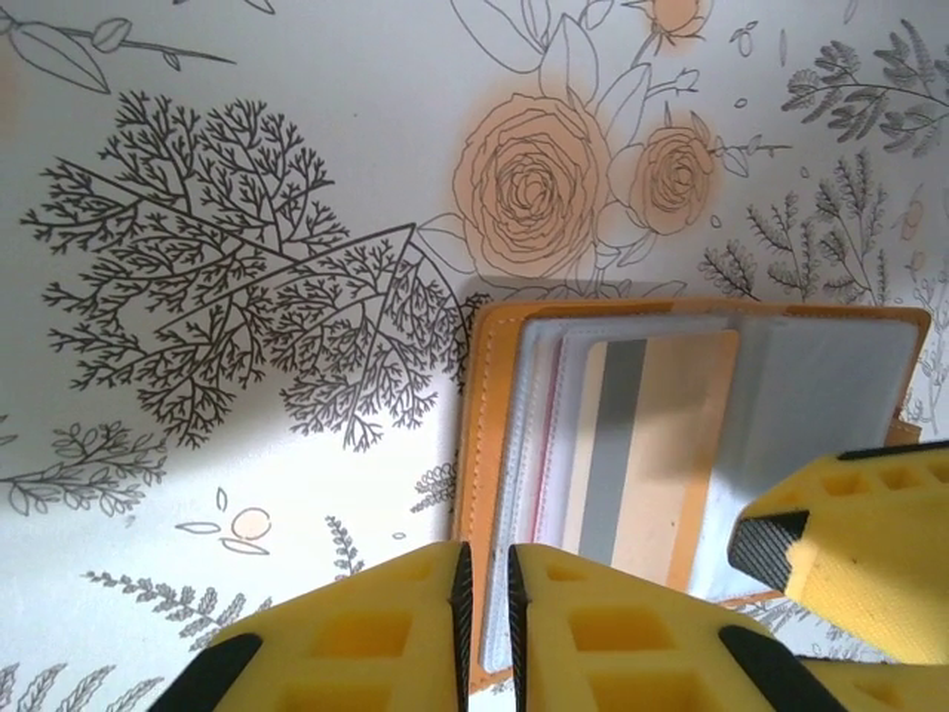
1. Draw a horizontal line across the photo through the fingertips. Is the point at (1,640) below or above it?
below
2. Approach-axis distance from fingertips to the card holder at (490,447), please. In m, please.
0.037
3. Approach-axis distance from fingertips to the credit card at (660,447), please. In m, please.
0.059
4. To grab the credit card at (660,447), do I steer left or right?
right
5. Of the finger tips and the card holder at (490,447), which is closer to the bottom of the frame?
the finger tips
